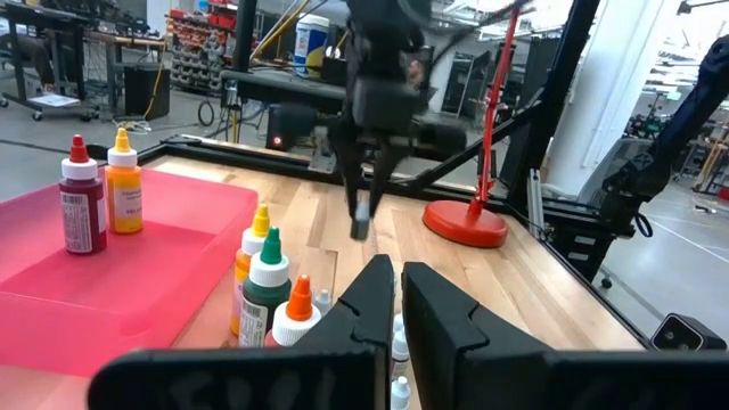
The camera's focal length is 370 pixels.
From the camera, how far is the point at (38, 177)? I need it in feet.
7.5 feet.

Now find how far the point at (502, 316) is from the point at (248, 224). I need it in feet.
1.1 feet.

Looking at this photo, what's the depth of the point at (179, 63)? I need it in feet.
15.3 feet.

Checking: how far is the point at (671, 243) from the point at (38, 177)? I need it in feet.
15.5 feet.

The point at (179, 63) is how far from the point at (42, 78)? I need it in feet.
5.1 feet.

